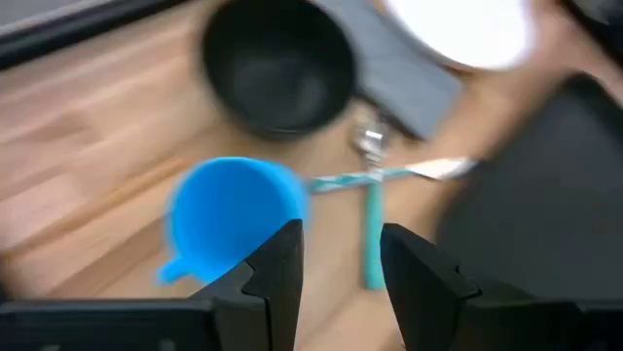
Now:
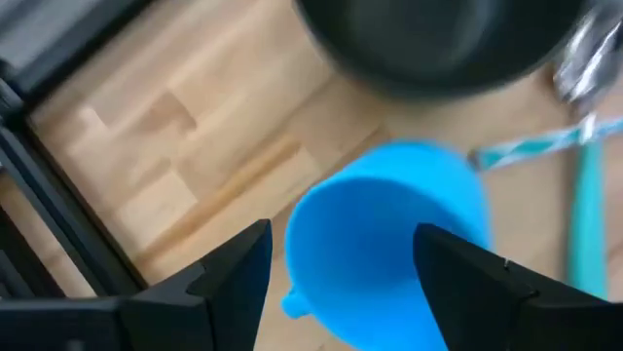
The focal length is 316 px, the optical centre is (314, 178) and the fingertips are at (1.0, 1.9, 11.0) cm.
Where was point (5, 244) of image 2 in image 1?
out of view
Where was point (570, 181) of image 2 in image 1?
[367, 205]
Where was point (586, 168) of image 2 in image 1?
[373, 196]
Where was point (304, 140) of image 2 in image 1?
[188, 164]
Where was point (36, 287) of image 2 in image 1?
out of view
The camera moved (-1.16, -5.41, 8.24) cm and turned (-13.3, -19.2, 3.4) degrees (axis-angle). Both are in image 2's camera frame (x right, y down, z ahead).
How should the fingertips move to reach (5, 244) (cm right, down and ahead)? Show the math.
Same point in image 1: out of view, so can't triangulate
Estimated depth ~ 22.1 cm
Right of the camera ~ -21.8 cm
Down from the camera ~ 4.6 cm
Offset = (right, down, depth) - fingertips = (-21.8, 4.6, 22.1) - (1.0, 1.9, 11.0) = (-22.8, 2.7, 11.1) cm
If I closed now, would that point be between the fingertips? no
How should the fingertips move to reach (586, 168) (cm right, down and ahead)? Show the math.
Same point in image 1: (373, 196)
Lens distortion: small
Without the rotation = (373, 196) rotated by (13.3, 19.2, -3.4) degrees = (496, 111)
Disparity in x = 496 - 586 = -90 px
Pixels from centre = 496 - 314 = 182 px
Depth = (focal length * move right - pixels from centre * move ahead) / disparity = (316 * (-1.16) - 182 * 8.24) / (-90) = (-366.56 - 1499.68) / (-90) = -1866.24 / (-90) = 20.7 cm
Right of the camera ~ 18.1 cm
Down from the camera ~ -0.7 cm
Offset = (right, down, depth) - fingertips = (18.1, -0.7, 20.7) - (1.0, 1.9, 11.0) = (17.1, -2.6, 9.7) cm
If I closed now, would that point be between the fingertips? no
